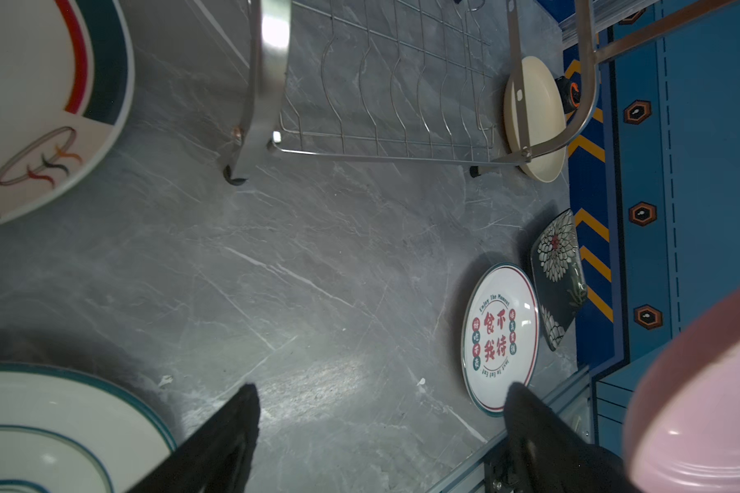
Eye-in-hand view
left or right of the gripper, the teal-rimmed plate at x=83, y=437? From what I can see, left.
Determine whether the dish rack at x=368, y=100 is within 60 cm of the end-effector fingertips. Yes
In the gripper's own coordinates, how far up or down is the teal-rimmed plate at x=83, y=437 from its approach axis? A correction of 8.5 cm down.
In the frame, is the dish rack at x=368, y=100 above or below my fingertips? The dish rack at x=368, y=100 appears above the fingertips in the frame.
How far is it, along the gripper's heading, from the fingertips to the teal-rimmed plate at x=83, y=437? 4.0 cm along the approach axis.
